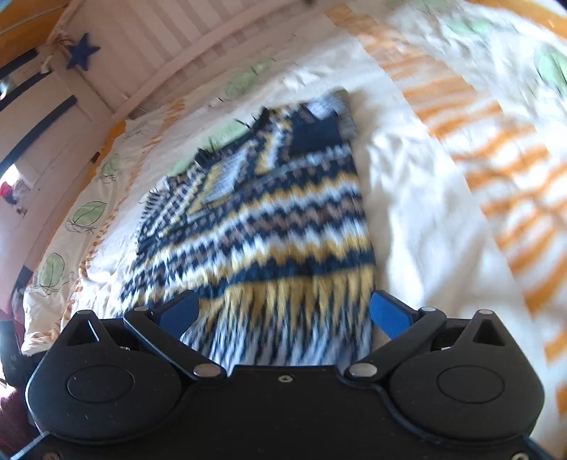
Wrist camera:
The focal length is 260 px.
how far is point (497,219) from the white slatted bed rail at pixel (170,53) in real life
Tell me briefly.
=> Around 143.2 cm, point to point.
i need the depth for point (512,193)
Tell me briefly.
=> Estimated at 14.8 cm.
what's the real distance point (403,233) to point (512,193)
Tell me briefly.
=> About 10.1 cm, straight-line.
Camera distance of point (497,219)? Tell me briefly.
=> 14.6 cm from the camera.
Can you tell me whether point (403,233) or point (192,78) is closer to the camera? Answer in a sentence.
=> Point (403,233) is in front.
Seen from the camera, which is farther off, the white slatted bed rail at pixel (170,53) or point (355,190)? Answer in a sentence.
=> I'd go with the white slatted bed rail at pixel (170,53).
